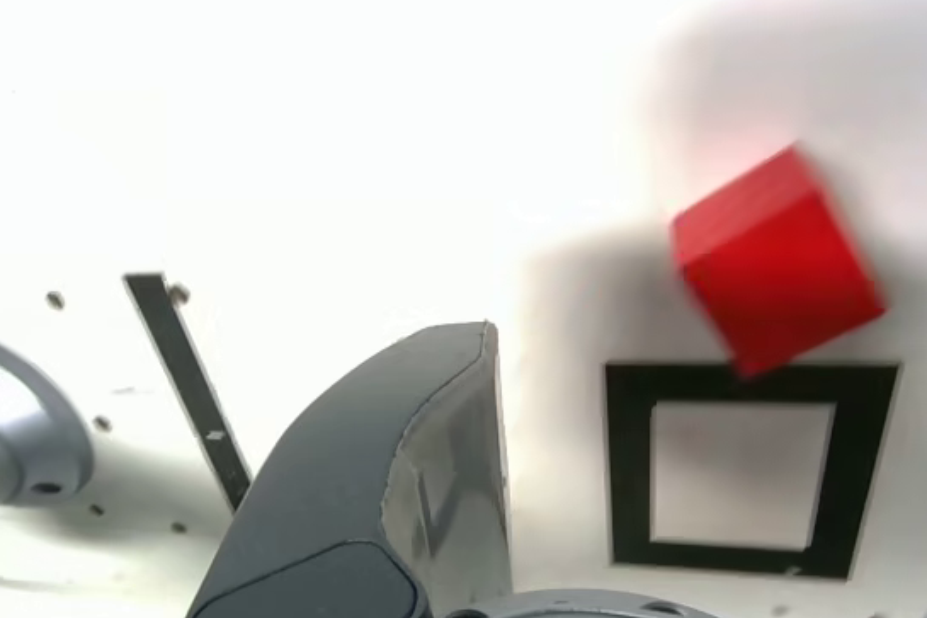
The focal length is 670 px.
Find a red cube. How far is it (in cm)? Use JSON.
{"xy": [776, 259], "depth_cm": 16.6}
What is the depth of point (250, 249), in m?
0.248
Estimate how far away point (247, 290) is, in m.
0.258
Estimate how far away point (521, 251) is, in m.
0.224
